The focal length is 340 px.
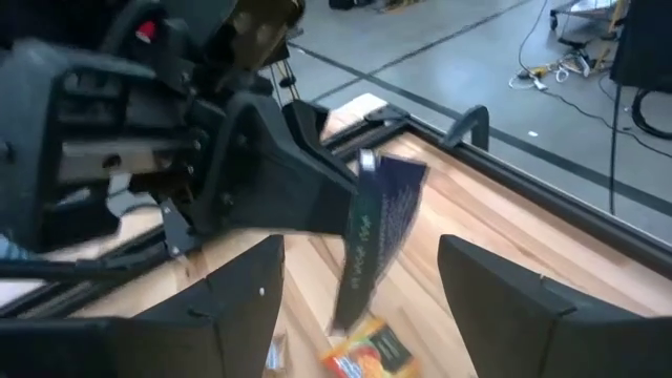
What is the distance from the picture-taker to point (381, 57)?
308.3cm

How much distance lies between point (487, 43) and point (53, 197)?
10.693 ft

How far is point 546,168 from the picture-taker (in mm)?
1597

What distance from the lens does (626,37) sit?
5.616 ft

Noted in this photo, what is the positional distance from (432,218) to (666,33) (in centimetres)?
201.2

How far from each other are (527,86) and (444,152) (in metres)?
2.060

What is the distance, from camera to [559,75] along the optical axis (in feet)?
7.126

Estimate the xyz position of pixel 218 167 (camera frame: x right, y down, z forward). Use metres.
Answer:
(-0.042, -0.009, 0.126)

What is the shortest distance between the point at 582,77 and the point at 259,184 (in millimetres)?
2596

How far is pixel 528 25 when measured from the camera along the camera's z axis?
284.5cm

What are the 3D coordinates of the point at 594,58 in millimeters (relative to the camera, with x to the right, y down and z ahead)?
(1677, -851, 2153)

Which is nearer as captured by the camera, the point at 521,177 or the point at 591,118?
the point at 521,177

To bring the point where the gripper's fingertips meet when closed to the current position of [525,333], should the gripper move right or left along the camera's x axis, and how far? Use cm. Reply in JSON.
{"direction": "right", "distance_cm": 2.8}

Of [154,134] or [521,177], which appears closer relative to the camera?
[154,134]

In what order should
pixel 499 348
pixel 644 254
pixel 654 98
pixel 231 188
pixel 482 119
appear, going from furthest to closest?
pixel 654 98
pixel 482 119
pixel 644 254
pixel 231 188
pixel 499 348

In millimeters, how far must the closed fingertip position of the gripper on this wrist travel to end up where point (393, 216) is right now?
14

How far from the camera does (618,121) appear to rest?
1.706 m

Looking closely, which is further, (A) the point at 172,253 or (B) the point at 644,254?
(A) the point at 172,253

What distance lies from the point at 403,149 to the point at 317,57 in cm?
325.3

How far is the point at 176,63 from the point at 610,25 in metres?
3.106

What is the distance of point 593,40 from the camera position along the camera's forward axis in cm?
231.3

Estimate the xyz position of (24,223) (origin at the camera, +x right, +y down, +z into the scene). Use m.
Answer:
(-0.075, 0.008, 0.082)

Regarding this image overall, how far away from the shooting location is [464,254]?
90mm

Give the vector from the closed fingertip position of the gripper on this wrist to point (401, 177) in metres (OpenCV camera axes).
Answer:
(0.013, -0.023, 0.007)

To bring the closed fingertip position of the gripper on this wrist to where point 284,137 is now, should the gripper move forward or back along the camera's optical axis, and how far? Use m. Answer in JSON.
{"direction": "forward", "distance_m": 0.027}

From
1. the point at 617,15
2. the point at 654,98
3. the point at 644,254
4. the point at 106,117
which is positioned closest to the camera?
the point at 106,117

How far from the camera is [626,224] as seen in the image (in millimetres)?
344
